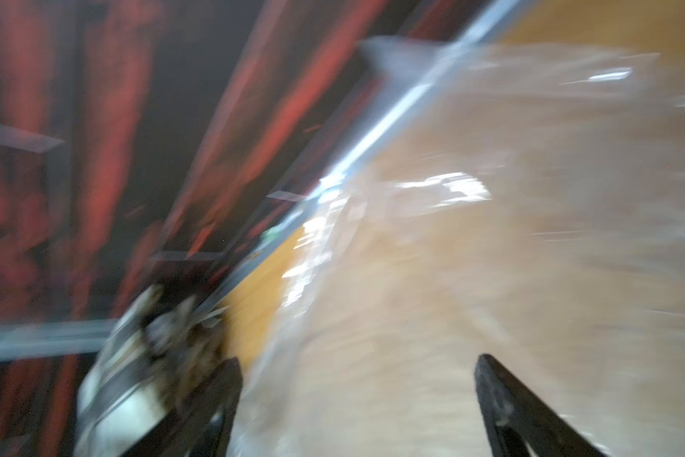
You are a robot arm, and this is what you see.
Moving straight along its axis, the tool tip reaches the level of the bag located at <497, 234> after 11 cm.
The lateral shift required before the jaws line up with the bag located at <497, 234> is 11 cm to the right.
